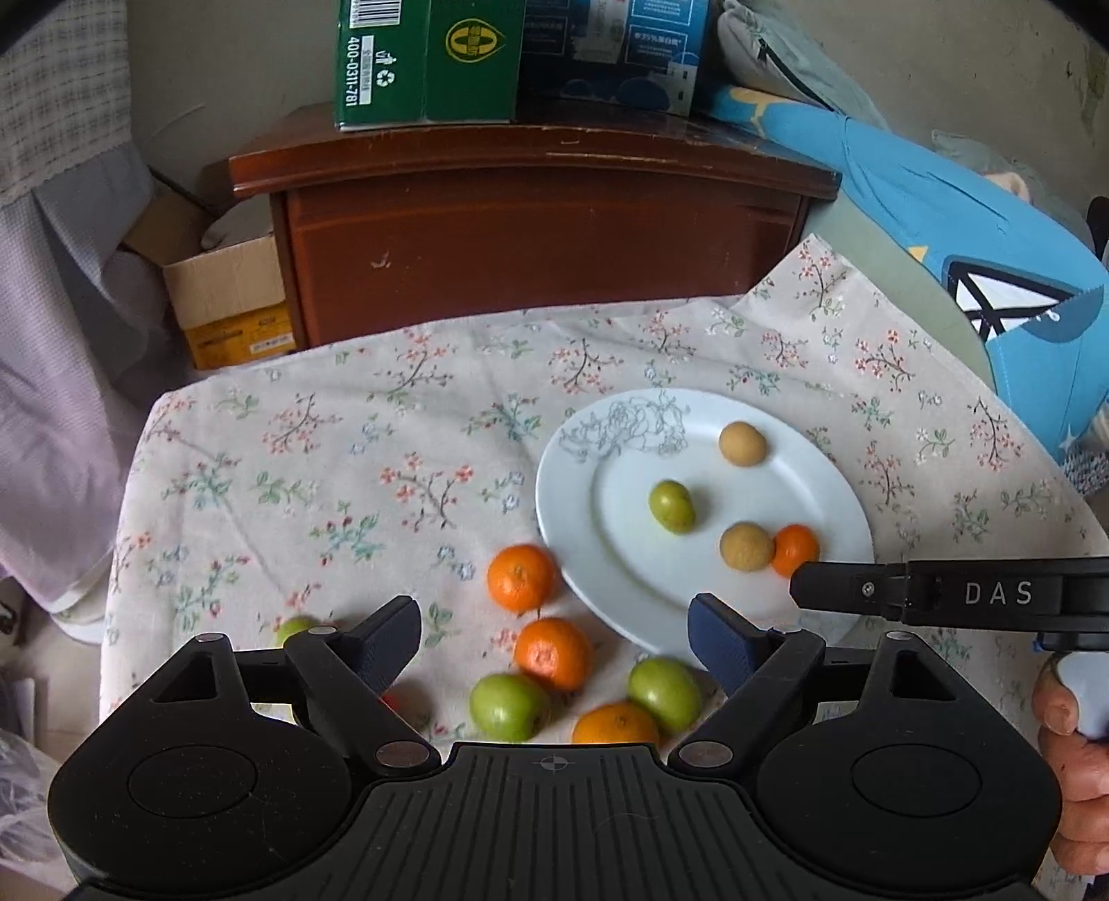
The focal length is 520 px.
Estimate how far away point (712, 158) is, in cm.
32.6
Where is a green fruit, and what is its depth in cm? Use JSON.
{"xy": [670, 505], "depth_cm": 27.3}
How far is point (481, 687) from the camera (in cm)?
19.1
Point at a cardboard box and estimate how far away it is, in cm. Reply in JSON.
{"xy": [229, 297], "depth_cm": 40.1}
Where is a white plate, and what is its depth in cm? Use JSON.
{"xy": [624, 590], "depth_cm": 24.2}
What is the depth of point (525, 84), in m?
0.462
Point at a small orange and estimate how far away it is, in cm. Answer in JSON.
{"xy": [796, 549], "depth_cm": 24.7}
